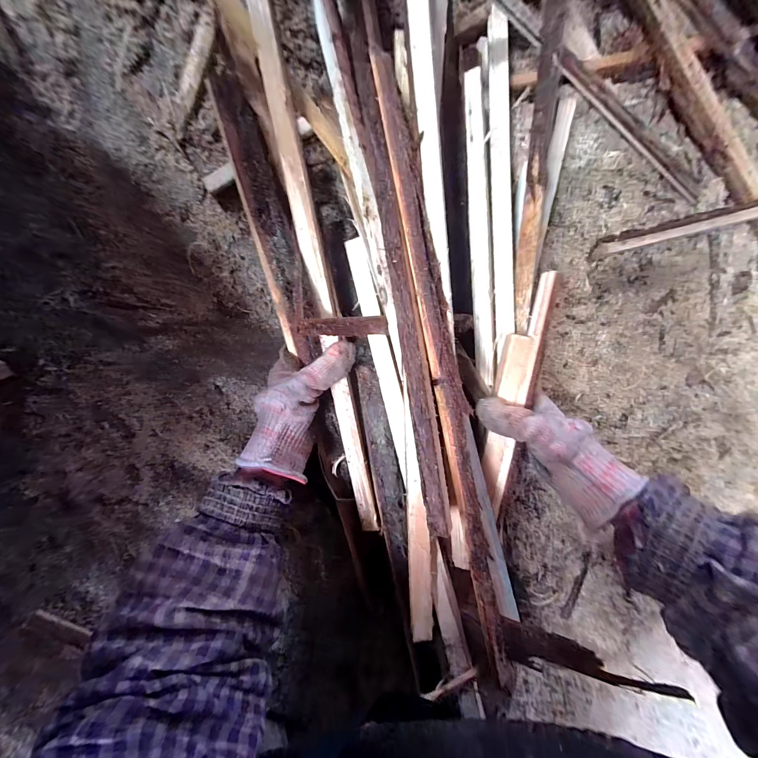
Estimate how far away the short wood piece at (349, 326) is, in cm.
27.6
